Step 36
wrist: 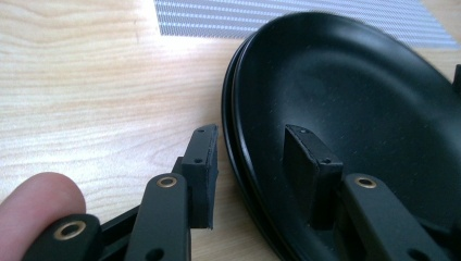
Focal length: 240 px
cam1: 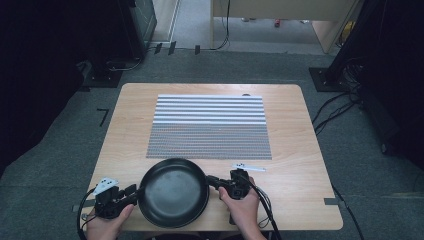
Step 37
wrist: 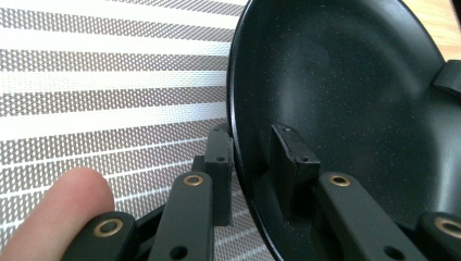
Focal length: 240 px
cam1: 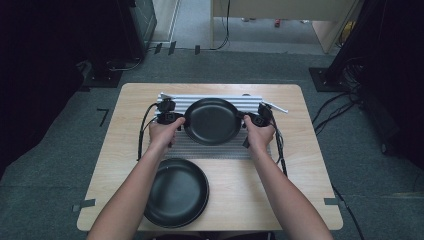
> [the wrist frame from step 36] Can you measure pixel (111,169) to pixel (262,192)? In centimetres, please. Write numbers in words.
Nine centimetres
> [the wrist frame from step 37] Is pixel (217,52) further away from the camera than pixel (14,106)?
Yes
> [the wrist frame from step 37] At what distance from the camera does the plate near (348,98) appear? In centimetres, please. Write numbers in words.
Seventeen centimetres
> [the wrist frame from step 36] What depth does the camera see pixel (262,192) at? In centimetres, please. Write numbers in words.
Nine centimetres
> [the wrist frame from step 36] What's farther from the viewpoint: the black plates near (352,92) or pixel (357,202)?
The black plates near (352,92)
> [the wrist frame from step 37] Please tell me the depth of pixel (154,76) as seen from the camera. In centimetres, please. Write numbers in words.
Fourteen centimetres
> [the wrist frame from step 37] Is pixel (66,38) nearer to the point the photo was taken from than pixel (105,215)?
No
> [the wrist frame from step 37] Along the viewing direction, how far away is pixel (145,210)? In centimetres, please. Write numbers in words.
Thirteen centimetres
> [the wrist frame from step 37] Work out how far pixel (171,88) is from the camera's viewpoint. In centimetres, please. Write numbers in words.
Fourteen centimetres
